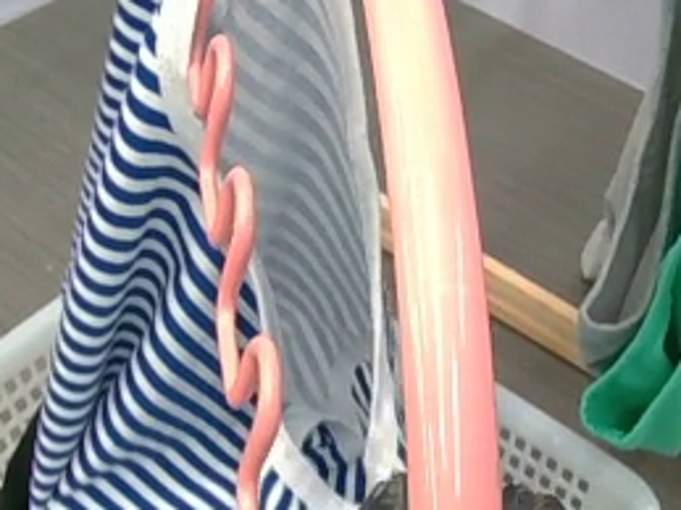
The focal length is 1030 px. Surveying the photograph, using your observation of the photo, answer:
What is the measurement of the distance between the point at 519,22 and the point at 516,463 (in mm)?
561

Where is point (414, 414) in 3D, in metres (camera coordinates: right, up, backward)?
(0.009, -0.019, -0.120)

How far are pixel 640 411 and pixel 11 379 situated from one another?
33.7 centimetres

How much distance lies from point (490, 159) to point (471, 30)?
18.6 cm

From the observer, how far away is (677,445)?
0.489 meters

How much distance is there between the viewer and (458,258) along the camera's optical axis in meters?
0.125

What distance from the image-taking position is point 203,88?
0.199 meters

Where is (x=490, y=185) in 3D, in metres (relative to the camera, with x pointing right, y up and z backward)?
(0.122, 0.056, -0.837)

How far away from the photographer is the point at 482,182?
2.752 feet

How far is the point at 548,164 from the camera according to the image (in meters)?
0.856

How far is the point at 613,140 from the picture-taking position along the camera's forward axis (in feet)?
2.881

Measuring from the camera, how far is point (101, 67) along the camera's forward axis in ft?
3.109

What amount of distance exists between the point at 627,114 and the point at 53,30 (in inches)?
20.25

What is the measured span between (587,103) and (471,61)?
115 mm

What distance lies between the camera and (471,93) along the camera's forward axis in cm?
92.3

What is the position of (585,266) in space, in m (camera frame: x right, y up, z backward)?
(0.182, -0.008, -0.755)

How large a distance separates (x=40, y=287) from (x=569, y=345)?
372 millimetres

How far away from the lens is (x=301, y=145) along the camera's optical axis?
0.198m
